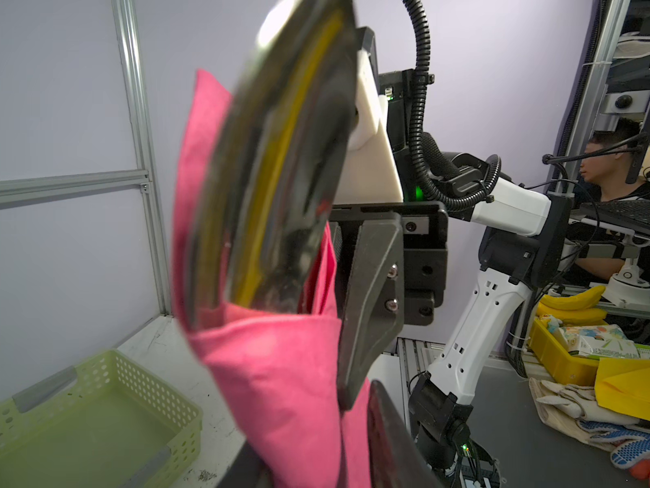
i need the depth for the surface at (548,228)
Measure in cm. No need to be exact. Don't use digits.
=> thirty-five centimetres
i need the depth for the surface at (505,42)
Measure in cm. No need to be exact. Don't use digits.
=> fifty-three centimetres
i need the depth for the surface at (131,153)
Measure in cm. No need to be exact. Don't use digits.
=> seventy-one centimetres
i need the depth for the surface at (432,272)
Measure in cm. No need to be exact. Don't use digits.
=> seventeen centimetres
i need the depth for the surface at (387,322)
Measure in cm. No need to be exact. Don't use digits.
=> fifteen centimetres
